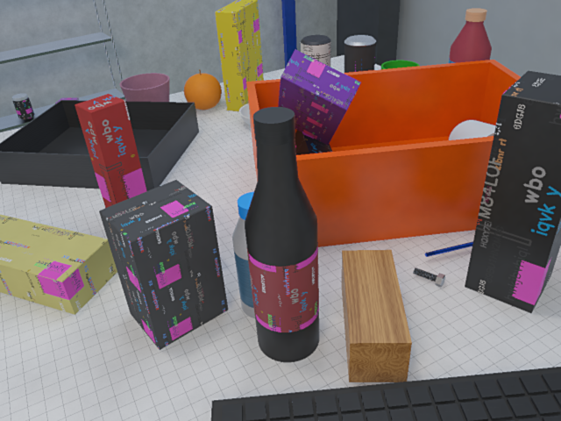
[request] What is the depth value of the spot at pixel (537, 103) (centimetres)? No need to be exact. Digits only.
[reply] 40
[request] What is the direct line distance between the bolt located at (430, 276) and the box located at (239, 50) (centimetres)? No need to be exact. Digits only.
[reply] 56
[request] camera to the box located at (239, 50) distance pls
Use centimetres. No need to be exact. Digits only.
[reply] 90
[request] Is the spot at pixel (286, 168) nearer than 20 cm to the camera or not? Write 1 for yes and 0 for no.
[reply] 0
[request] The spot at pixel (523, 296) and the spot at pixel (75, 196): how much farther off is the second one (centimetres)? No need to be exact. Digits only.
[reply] 24
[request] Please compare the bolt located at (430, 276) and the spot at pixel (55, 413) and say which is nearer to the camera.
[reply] spot at pixel (55, 413)
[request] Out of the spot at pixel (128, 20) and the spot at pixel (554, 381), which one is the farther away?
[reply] spot at pixel (128, 20)
